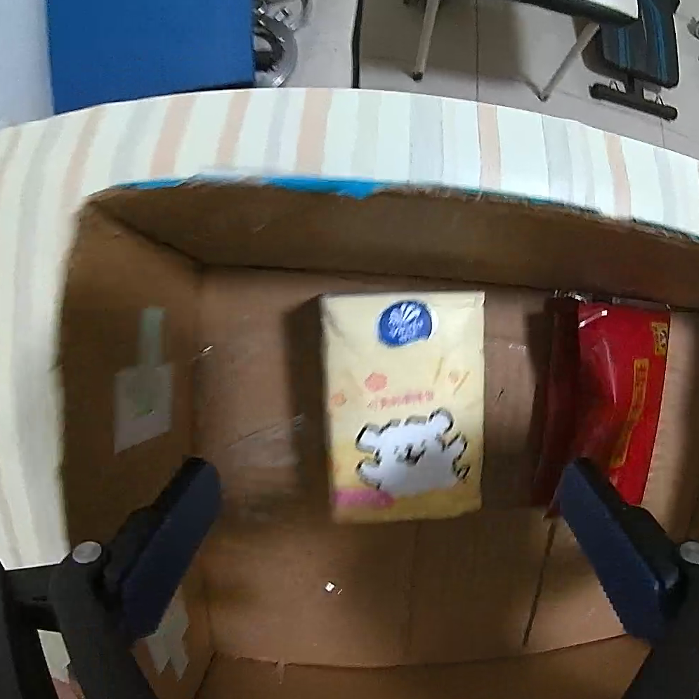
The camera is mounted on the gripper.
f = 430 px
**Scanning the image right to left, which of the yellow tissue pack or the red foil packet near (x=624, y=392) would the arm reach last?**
the yellow tissue pack

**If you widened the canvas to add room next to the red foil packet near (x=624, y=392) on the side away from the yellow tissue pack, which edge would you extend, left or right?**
right

